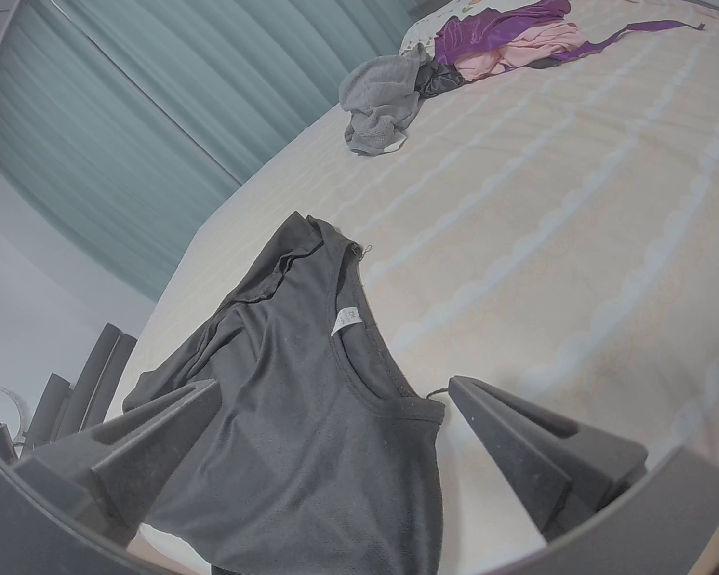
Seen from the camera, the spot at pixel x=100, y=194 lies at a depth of 1.204 meters.
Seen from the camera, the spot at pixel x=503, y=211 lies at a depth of 0.193 meters.
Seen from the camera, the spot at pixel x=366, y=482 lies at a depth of 0.135 meters.
